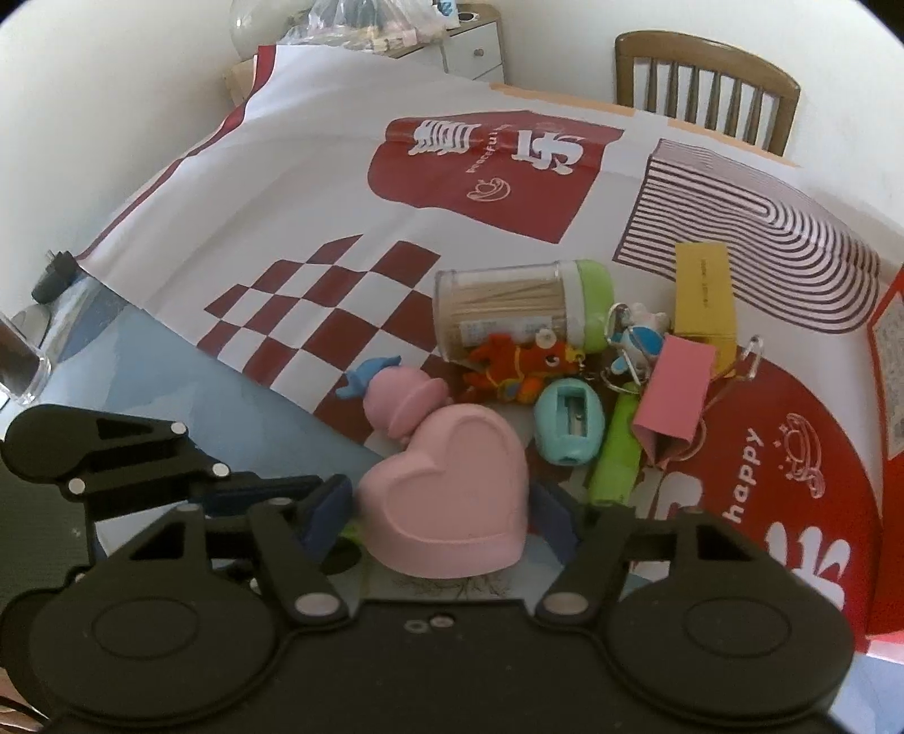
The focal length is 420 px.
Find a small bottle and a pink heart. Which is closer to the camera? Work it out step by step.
Small bottle: pixel (566, 296), depth: about 17.3 cm
Pink heart: pixel (444, 508), depth: about 13.0 cm
Compare the depths: 13.0 < 17.3
Answer: pink heart
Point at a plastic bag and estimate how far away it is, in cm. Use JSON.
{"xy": [378, 26], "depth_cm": 57.8}
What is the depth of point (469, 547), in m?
0.127
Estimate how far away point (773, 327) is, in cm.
18.8
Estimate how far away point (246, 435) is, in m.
0.214
